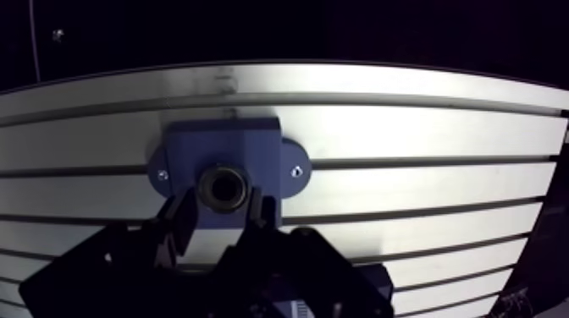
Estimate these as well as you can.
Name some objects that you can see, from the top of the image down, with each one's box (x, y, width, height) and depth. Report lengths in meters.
- silver screw: [52, 29, 12, 14], 0.183 m
- blue mounting block: [148, 118, 164, 111], 0.207 m
- silver screw: [291, 166, 12, 12], 0.233 m

